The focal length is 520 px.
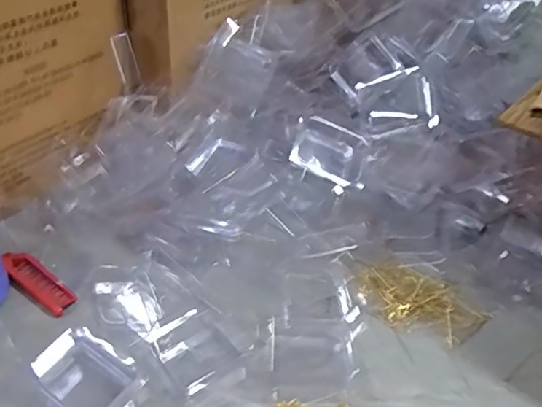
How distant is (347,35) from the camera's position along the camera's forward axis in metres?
0.736

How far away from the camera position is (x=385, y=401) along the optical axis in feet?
1.517

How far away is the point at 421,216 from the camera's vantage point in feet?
2.044

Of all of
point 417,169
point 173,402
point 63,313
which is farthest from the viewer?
point 417,169

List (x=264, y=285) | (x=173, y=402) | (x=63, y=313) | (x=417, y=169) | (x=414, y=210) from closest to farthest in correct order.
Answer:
(x=173, y=402)
(x=63, y=313)
(x=264, y=285)
(x=414, y=210)
(x=417, y=169)

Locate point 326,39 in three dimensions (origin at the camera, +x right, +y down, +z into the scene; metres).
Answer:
(0.073, -0.229, 0.739)

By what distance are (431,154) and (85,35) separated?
0.464m

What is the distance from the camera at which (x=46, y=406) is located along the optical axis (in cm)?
42.0

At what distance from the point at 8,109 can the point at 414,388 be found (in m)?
0.514

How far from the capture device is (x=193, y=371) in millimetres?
467

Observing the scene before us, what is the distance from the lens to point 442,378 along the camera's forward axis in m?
0.492

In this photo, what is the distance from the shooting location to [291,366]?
0.478m

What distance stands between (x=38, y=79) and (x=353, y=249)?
417mm

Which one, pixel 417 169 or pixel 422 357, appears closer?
pixel 422 357

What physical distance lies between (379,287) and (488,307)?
10.7cm

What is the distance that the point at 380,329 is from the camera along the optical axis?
52.5 cm

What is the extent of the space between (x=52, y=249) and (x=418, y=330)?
404 mm

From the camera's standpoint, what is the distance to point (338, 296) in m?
0.551

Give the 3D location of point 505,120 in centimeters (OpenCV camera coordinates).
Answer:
(20.9, -7.5, 50.1)

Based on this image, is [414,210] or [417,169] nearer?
[414,210]

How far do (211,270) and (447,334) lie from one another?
9.49 inches

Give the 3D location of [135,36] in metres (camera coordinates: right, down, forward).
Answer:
(-0.178, -0.218, 0.656)

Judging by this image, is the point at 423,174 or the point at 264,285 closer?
the point at 264,285
